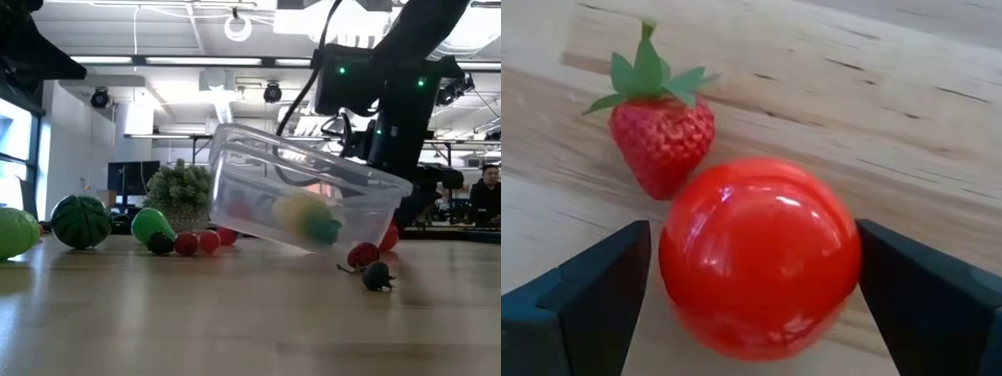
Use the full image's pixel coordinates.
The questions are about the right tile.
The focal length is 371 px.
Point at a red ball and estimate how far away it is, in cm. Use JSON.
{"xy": [757, 255], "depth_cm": 8.2}
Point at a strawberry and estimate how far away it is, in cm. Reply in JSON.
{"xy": [660, 131], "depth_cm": 10.1}
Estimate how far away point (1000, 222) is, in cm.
13.0
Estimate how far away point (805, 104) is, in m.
0.134
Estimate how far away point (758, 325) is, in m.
0.082
